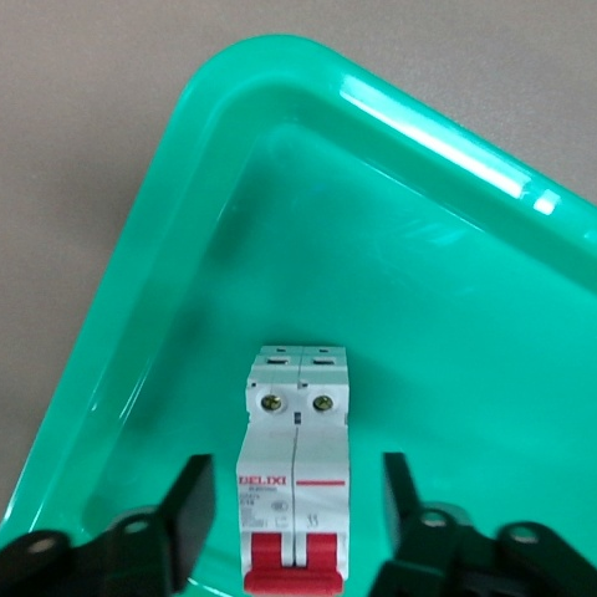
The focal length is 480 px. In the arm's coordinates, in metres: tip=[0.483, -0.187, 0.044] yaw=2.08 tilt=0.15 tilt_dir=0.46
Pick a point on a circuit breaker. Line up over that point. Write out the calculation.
Circuit breaker: at (294, 472)
Going straight down, the gripper lands at: (297, 475)
Offset right in the image ≈ 0.001 m
Offset up in the image ≈ 0.018 m
Image right, in the arm's axes = (cos(yaw), sin(yaw)) = (cos(2.08), sin(2.08)) = (-0.487, 0.873)
Image up, in the arm's axes = (-sin(yaw), cos(yaw)) = (-0.873, -0.487)
Move = offset right × image right + offset up × image up = 0.001 × (-0.487, 0.873) + 0.018 × (-0.873, -0.487) = (-0.016, -0.008) m
Target = tip + move = (0.483, -0.187) + (-0.016, -0.008) = (0.467, -0.195) m
Distance to move = √((-0.016)² + (-0.008)²) = 0.018 m
Lined up to begin with (within 0.02 m)? 0.018 < 0.02, so yes
